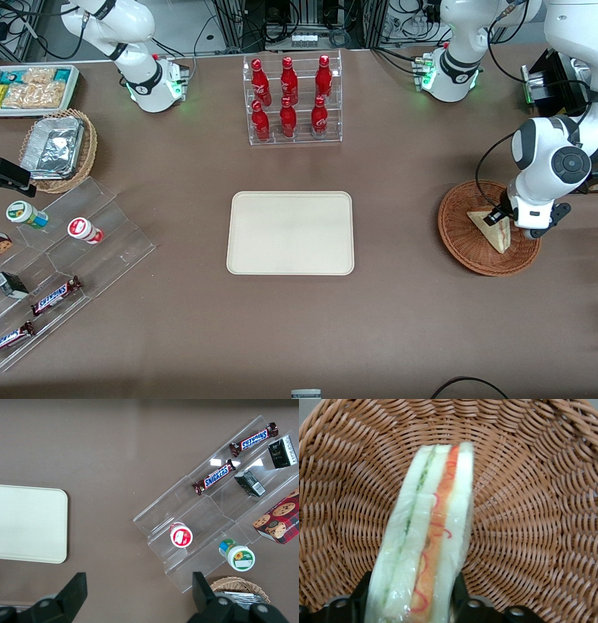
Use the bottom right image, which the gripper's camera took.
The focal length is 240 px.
range to the sandwich at (424, 546) (cm): 13.9
depth at the spot at (569, 496) (cm): 21.1
estimated depth of the spot at (375, 504) (cm): 22.7
depth of the spot at (301, 513) (cm): 20.5
nearer of the spot at (568, 462) and the spot at (416, 540): spot at (416, 540)
the spot at (444, 548) distance from lens (cm): 14.0
